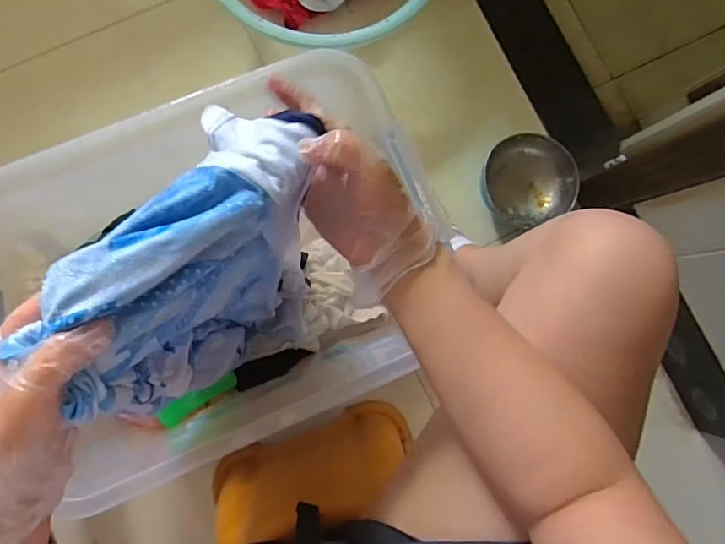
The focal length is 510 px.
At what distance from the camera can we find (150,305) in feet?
1.001

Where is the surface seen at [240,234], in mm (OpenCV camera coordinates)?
(-78, -24, 320)

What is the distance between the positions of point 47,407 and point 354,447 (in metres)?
0.482

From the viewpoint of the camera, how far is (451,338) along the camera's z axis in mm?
337

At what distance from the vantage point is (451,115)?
858mm

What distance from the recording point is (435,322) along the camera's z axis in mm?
341

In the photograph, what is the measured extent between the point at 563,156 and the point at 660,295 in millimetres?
516

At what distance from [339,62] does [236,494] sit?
1.761 ft

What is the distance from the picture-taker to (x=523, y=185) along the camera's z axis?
82.0cm

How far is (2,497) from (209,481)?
536 mm

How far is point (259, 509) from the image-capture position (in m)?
0.608

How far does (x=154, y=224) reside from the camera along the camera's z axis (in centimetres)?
30.0

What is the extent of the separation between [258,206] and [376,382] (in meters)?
0.255

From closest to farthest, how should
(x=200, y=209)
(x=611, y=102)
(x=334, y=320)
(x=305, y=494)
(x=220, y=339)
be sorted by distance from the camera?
(x=200, y=209) → (x=220, y=339) → (x=305, y=494) → (x=334, y=320) → (x=611, y=102)

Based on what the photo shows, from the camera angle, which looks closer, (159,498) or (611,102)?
(159,498)

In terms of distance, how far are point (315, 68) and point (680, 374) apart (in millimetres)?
726

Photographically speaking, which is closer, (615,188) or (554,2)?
(615,188)

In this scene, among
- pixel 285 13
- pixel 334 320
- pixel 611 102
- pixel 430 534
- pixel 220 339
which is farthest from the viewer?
pixel 611 102

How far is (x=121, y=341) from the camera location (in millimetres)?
300

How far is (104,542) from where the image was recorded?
75.4 cm

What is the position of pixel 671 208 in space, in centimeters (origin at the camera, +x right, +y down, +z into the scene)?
(39.6, -8.2, 65.5)

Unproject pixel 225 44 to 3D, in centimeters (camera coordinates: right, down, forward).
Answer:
(-23.0, -38.2, 82.7)
